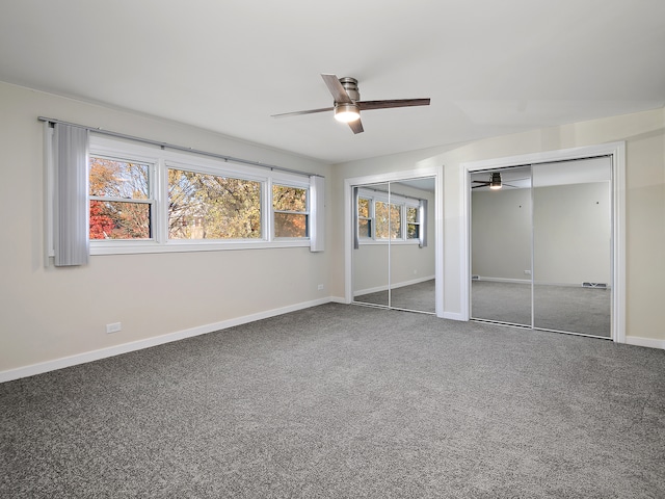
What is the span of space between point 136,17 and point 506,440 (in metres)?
3.37

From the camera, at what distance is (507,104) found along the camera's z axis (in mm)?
3516

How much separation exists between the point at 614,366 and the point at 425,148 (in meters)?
3.52

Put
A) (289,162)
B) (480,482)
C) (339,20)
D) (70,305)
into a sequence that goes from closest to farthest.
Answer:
1. (480,482)
2. (339,20)
3. (70,305)
4. (289,162)

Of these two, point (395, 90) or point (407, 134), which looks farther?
point (407, 134)

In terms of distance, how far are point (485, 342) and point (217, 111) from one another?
3894 mm

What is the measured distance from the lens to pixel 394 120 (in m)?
3.95

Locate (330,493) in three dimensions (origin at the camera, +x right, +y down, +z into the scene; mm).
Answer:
(-7, 1136, 1615)

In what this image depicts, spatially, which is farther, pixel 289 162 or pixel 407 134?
pixel 289 162

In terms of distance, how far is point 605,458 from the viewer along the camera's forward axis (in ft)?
6.06

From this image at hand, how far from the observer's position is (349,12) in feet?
6.86

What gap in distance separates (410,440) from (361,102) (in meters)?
2.50

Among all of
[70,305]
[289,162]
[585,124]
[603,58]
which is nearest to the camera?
[603,58]

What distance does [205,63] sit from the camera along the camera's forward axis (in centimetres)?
269

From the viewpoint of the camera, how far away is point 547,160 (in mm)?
4312

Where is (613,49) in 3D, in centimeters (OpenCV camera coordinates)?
(202, -144, 249)

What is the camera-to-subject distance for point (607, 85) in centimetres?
310

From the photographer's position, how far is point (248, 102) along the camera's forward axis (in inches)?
135

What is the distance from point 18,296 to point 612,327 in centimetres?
606

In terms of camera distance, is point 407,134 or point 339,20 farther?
point 407,134

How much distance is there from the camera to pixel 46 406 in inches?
97.2

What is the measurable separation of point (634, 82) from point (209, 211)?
4675mm

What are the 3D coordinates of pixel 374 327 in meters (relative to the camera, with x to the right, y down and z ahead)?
(0.56, 1.04, 4.61)
